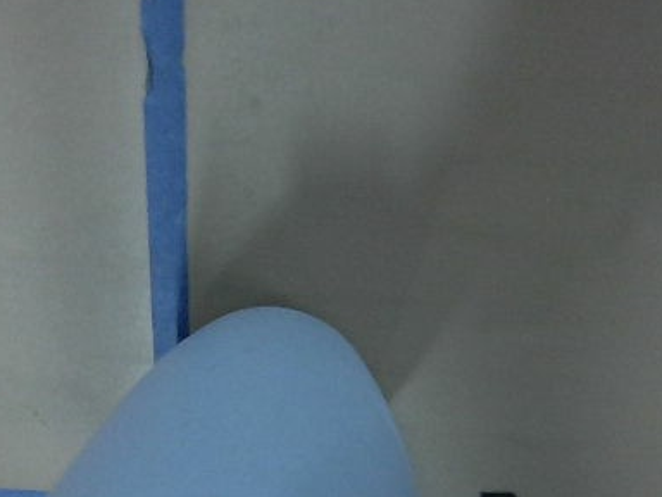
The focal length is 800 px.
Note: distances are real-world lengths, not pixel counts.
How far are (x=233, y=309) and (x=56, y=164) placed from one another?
0.058m

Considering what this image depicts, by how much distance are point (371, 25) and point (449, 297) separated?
0.236 feet

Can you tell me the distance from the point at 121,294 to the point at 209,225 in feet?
0.103

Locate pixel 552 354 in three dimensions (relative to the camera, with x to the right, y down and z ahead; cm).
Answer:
(6.0, 2.9, 21.3)

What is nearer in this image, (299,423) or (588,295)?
(299,423)

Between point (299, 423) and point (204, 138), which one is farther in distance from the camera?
point (204, 138)

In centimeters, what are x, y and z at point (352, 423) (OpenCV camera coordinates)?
(0.4, 3.5, 15.9)

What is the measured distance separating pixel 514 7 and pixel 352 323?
0.293 feet

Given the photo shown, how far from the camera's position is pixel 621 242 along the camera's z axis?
0.200m

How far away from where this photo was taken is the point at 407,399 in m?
0.221

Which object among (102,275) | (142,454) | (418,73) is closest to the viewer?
(142,454)

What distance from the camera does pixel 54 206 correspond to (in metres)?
0.208

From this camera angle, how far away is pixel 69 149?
20.2cm

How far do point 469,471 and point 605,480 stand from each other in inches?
1.54

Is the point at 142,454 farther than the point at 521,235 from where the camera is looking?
No

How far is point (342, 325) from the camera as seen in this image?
0.214 m

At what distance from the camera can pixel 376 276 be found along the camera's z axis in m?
0.208

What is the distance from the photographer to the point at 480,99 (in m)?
0.191

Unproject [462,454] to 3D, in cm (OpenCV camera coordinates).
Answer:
(3.7, 5.9, 22.5)

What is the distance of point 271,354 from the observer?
172 millimetres

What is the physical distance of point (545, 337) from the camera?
0.692 feet

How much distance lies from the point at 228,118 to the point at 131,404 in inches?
2.99

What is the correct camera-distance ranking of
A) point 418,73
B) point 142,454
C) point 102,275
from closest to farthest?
1. point 142,454
2. point 418,73
3. point 102,275
